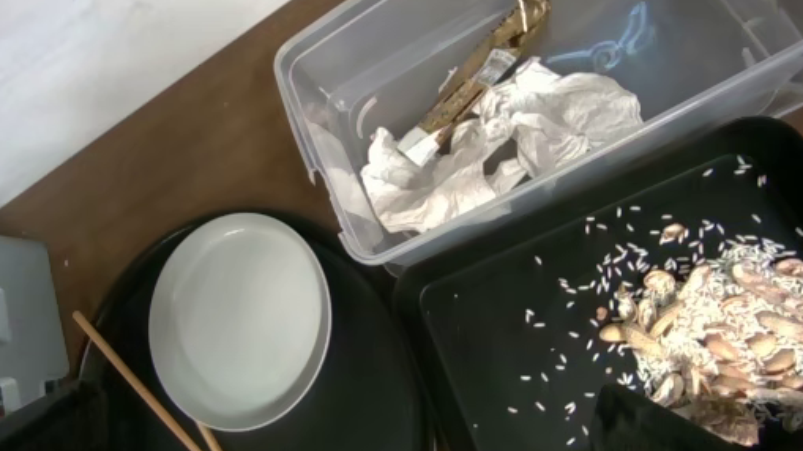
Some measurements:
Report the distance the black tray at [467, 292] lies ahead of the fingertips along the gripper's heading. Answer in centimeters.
26cm more.
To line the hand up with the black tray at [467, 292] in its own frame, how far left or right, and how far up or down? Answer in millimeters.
Move 91mm to the right and 140mm down.
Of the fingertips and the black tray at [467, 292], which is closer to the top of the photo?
The black tray at [467, 292] is nearer the top of the photo than the fingertips.
